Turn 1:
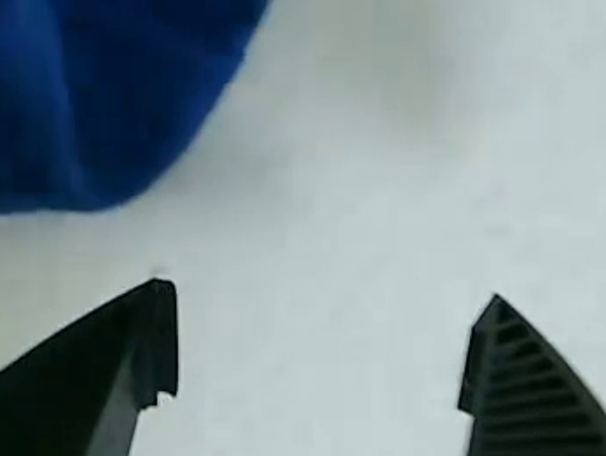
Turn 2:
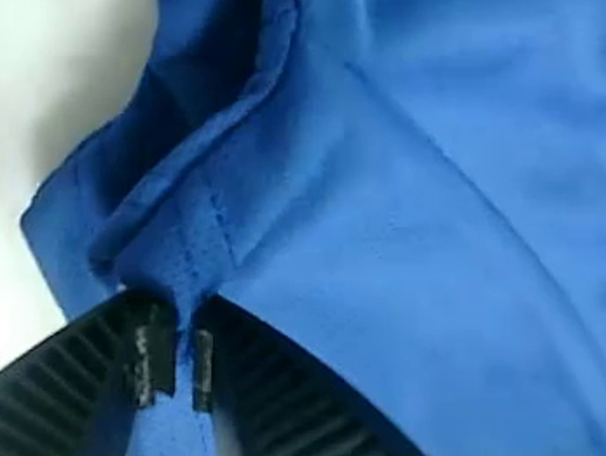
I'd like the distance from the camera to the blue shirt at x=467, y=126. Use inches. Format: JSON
{"result_in": 5.7}
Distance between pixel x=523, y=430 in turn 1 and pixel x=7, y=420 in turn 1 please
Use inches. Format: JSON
{"result_in": 2.5}
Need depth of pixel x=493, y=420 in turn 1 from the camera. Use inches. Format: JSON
{"result_in": 4.0}
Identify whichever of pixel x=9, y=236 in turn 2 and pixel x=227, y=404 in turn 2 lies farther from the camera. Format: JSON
{"result": "pixel x=9, y=236 in turn 2"}
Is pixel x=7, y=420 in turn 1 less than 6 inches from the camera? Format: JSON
{"result": true}
